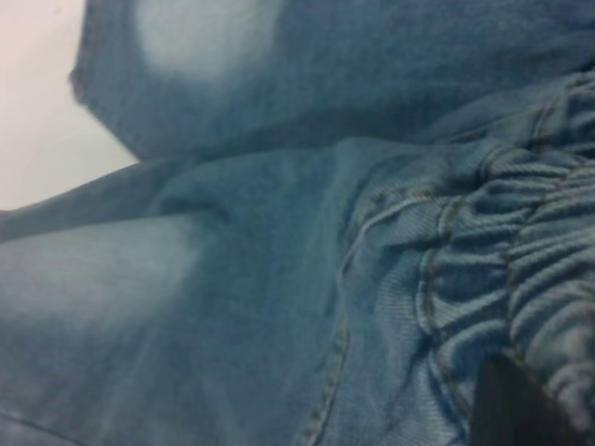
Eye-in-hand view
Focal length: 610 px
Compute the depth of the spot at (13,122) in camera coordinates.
Roughly 0.675 meters
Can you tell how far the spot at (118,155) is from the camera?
Roughly 0.495 meters
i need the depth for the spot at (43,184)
Roughly 0.613 meters
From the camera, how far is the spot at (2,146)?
Roughly 0.705 meters
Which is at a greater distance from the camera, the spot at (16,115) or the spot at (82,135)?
The spot at (16,115)
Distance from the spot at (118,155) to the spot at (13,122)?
Roughly 0.250 meters
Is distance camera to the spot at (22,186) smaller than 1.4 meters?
Yes
